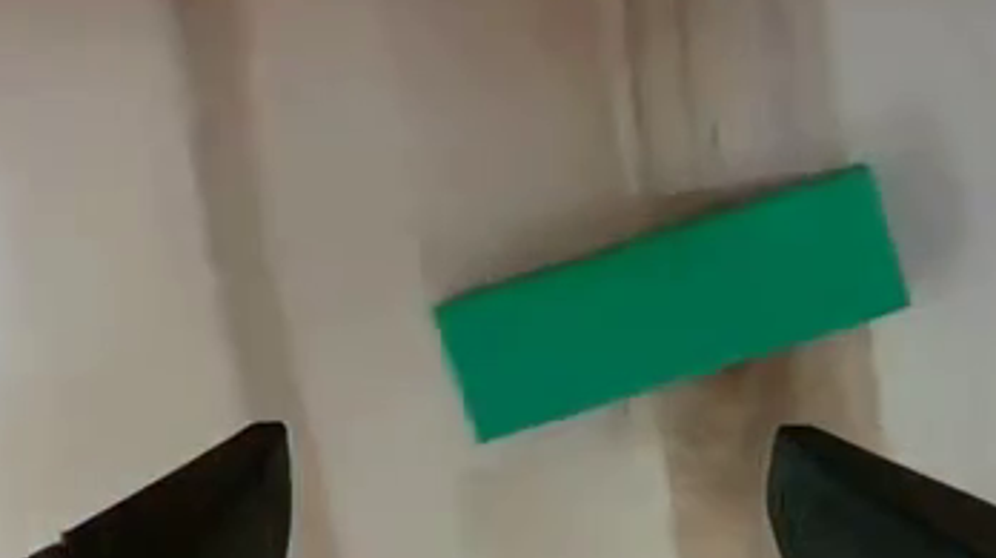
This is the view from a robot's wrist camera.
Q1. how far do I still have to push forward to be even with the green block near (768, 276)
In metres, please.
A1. 0.075 m

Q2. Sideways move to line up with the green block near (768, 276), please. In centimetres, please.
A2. right by 5.2 cm

